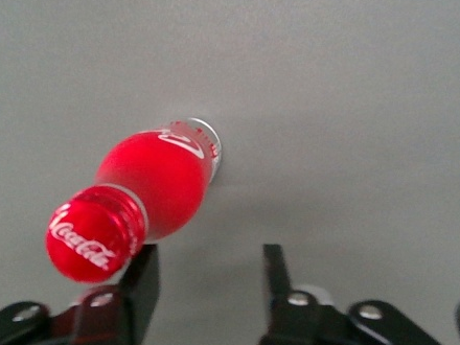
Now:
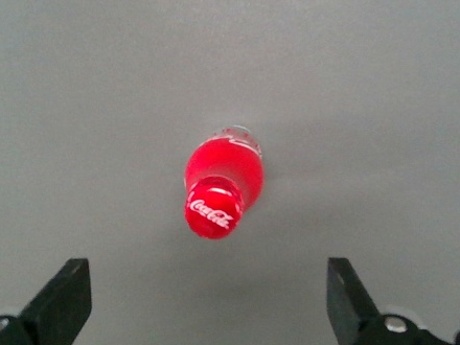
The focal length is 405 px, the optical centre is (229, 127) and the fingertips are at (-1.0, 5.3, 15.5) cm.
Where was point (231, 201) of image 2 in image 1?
[117, 230]
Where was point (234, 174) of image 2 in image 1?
[144, 185]
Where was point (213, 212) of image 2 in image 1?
[86, 244]
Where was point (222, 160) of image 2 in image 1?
[134, 164]
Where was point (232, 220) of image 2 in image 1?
[115, 257]
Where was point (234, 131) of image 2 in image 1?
[185, 124]
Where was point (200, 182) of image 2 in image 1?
[82, 195]
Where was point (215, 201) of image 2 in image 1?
[93, 227]
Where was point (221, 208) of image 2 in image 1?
[98, 239]
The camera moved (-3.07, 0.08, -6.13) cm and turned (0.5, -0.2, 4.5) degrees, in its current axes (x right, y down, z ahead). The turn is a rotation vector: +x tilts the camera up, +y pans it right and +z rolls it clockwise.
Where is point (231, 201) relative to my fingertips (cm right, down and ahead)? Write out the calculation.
Same point in image 1: (117, 230)
Lens distortion: small
Without the rotation = (117, 230) rotated by (-0.5, 0.2, -4.5) degrees = (127, 242)
Parallax in x = 127 - 231 = -104 px
Pixels from centre = 127 - 229 = -102 px
Depth = (focal length * move right - pixels from centre * move ahead) / parallax = (405 * (-3.07) - (-102) * (-6.13)) / (-104) = (-1243.35 - 625.26) / (-104) = -1868.61 / (-104) = 18.0 cm
Right of the camera = (x - centre x) * depth / focal length = (231 - 229) * 18.0 / 405 = 0.1 cm
Down from the camera = (y - centre y) * depth / focal length = (201 - 127) * 18.0 / 405 = 3.3 cm
Offset = (right, down, depth) - fingertips = (0.1, 3.3, 18.0) - (-1.0, 5.3, 15.5) = (1.1, -2.0, 2.5) cm
If I closed now, would that point be between the fingertips? no
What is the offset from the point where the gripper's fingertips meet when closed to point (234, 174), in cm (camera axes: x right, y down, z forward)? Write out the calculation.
Same point in image 1: (144, 185)
Lens distortion: small
Without the rotation = (144, 185) rotated by (-0.5, 0.2, -4.5) degrees = (150, 195)
Parallax in x = 150 - 234 = -84 px
Pixels from centre = 150 - 229 = -79 px
Depth = (focal length * move right - pixels from centre * move ahead) / parallax = (405 * (-3.07) - (-79) * (-6.13)) / (-84) = (-1243.35 - 484.27) / (-84) = -1727.62 / (-84) = 20.6 cm
Right of the camera = (x - centre x) * depth / focal length = (234 - 229) * 20.6 / 405 = 0.3 cm
Down from the camera = (y - centre y) * depth / focal length = (174 - 127) * 20.6 / 405 = 2.4 cm
Offset = (right, down, depth) - fingertips = (0.3, 2.4, 20.6) - (-1.0, 5.3, 15.5) = (1.3, -2.9, 5.1) cm
If I closed now, would that point be between the fingertips? no
